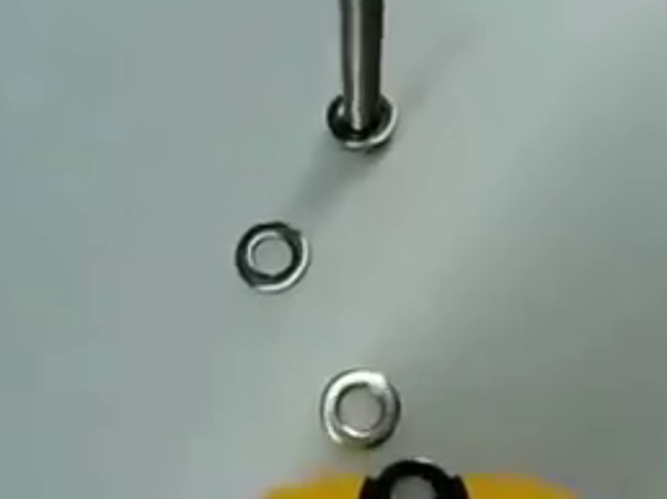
Along the viewing direction, how far away is point x=153, y=179? Use centimeters. Round it. Spell it out. Answer: Sixteen centimetres.
Which one is less deep in the scene, the threaded stud seen at x=363, y=55 or the white table seen at x=11, y=122? Answer: The threaded stud.
Of the two, point x=267, y=425 and point x=608, y=102, which is closest to the camera? Answer: Point x=267, y=425.
What's the depth of point x=572, y=479 in this frame? Use centimeters. Round it. Spell it out. Answer: Twelve centimetres.
Tell me the distance from the viewpoint to point x=55, y=9. Use centimeters. Round it. Spell it out. Answer: Nineteen centimetres.
